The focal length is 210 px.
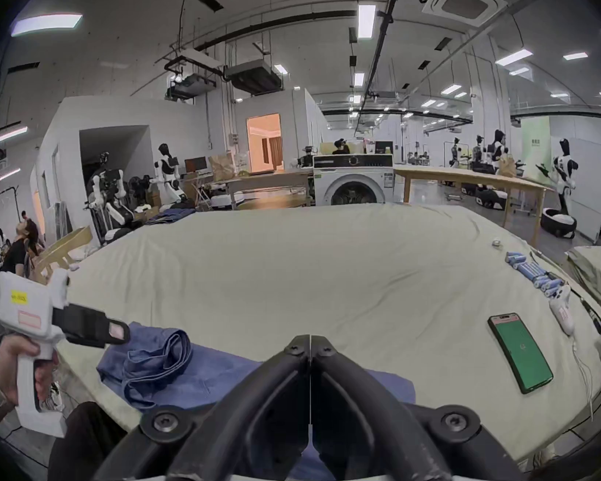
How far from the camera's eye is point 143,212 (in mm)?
2640

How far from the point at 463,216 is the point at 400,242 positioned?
500mm

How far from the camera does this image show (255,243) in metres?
0.689

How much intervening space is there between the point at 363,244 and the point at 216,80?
6838 millimetres

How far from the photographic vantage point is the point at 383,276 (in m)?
0.434

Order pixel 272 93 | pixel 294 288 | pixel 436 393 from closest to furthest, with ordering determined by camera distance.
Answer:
pixel 436 393, pixel 294 288, pixel 272 93

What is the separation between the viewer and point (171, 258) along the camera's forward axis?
61.9cm

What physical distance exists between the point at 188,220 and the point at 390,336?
117.8cm

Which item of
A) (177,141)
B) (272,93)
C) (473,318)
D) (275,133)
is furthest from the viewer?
(275,133)

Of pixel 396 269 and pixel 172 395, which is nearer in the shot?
pixel 172 395

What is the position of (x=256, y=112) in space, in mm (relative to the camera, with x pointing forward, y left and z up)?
(5664, 1415, 3980)

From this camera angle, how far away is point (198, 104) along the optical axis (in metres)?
5.067

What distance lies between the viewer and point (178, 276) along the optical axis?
512mm

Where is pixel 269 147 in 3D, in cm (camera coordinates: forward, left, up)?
(647.7, 105.5, 309.9)

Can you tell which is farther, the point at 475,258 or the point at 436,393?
the point at 475,258

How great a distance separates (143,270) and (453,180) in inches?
72.34

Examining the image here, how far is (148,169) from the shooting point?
13.358 ft

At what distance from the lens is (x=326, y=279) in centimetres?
45.1

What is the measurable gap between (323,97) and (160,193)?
22.565 ft

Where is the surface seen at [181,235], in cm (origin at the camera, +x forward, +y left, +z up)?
(84.1, 53.5, 2.4)

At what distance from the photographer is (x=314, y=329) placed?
1.041 ft

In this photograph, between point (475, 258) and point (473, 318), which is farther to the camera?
point (475, 258)

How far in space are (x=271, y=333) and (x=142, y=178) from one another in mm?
5760
